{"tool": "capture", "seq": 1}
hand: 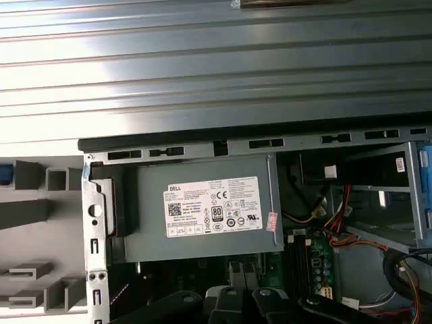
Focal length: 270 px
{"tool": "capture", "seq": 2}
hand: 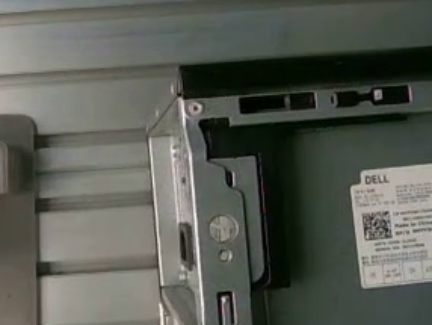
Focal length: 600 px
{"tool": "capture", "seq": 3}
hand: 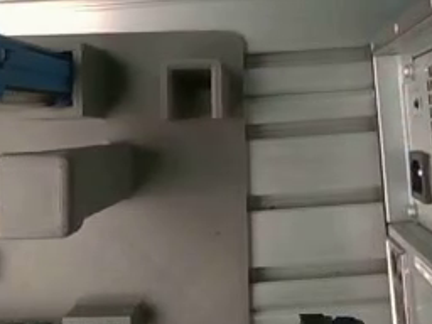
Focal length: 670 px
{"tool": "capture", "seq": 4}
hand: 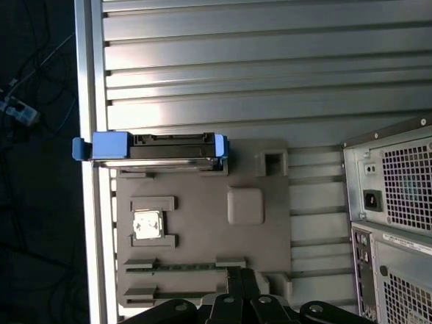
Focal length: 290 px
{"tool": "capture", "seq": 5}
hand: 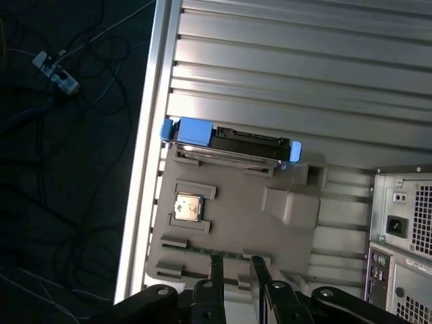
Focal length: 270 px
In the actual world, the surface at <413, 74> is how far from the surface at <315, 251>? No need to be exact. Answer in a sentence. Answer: The surface at <413, 74> and the surface at <315, 251> are 292 mm apart.
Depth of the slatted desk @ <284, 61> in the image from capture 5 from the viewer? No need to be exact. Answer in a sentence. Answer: Along the camera's viewing axis, the slatted desk @ <284, 61> in the image from capture 5 is 383 mm out.
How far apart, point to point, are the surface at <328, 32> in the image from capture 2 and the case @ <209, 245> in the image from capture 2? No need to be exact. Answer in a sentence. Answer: The vector from the surface at <328, 32> in the image from capture 2 to the case @ <209, 245> in the image from capture 2 has a length of 233 mm.
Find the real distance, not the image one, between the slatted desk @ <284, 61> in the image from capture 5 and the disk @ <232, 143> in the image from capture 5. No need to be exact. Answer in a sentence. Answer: Going straight from the slatted desk @ <284, 61> in the image from capture 5 to the disk @ <232, 143> in the image from capture 5 covers 224 mm.
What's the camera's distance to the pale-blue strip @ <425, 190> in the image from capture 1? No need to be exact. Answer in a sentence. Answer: The picture puts the pale-blue strip @ <425, 190> in the image from capture 1 at a depth of 211 mm.
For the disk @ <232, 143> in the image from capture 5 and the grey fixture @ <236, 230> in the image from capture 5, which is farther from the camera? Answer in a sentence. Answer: Given the disk @ <232, 143> in the image from capture 5 and the grey fixture @ <236, 230> in the image from capture 5, the farther one from the lens is the grey fixture.
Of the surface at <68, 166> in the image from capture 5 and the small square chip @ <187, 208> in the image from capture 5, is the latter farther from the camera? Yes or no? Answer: no
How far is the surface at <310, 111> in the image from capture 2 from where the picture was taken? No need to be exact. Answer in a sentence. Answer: The surface at <310, 111> in the image from capture 2 has a depth from the camera of 218 mm.
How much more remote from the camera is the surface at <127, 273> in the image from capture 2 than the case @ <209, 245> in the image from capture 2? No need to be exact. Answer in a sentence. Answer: Depth-wise, the surface at <127, 273> in the image from capture 2 exceeds the case @ <209, 245> in the image from capture 2 by 164 mm.
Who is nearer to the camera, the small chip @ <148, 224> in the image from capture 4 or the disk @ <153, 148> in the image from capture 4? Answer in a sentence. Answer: Of the small chip @ <148, 224> in the image from capture 4 and the disk @ <153, 148> in the image from capture 4, the shallower in depth is the disk.
